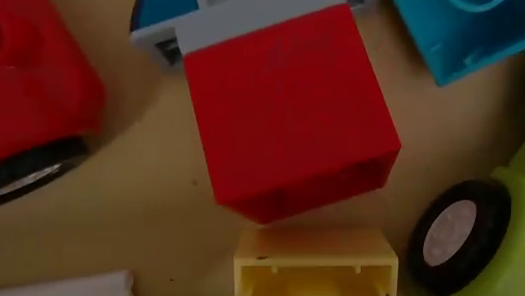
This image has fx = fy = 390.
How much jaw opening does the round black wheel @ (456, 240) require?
Roughly 3.0 centimetres.

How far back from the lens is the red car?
Roughly 7.6 centimetres.

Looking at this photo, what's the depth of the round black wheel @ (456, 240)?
Roughly 8.6 centimetres.

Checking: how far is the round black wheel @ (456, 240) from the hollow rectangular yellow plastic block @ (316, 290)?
Roughly 3.4 centimetres.

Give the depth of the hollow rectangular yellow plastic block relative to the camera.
Roughly 7.5 centimetres.

